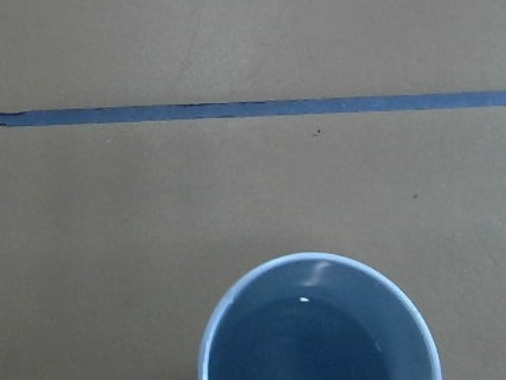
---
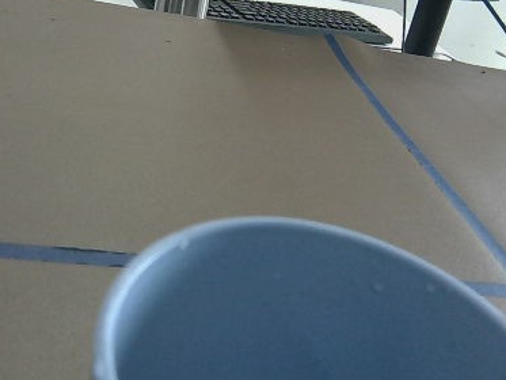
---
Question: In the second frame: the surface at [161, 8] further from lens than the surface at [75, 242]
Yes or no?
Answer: Yes

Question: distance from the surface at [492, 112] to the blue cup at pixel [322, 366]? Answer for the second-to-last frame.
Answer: Roughly 18.9 cm

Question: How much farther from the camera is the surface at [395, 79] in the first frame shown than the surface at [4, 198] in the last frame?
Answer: 8.6 cm

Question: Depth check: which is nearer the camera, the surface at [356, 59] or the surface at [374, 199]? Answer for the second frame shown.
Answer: The surface at [374, 199]

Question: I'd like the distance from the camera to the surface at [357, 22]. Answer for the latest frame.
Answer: Roughly 115.5 cm

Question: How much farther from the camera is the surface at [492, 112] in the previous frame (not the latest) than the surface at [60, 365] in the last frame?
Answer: 15.6 cm

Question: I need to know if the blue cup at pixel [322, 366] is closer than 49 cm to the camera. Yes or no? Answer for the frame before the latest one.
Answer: Yes

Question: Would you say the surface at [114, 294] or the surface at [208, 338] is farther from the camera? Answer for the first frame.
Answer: The surface at [114, 294]

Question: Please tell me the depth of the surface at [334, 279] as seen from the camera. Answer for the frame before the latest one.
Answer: Roughly 24.2 cm

